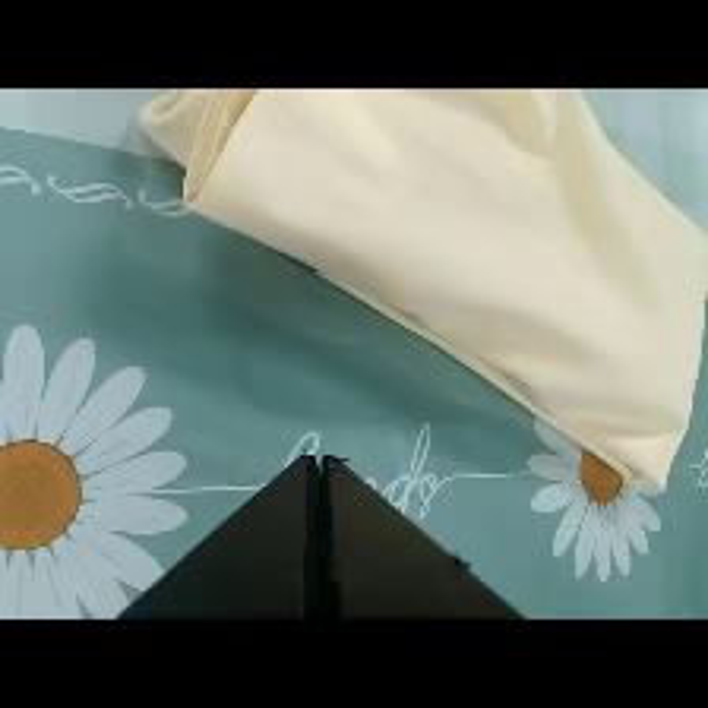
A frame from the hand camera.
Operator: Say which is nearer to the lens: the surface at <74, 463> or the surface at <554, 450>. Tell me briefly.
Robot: The surface at <74, 463> is closer to the camera.
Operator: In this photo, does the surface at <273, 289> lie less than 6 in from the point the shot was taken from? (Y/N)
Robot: N
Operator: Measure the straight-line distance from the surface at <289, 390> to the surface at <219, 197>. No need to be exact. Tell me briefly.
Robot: roughly 4 in
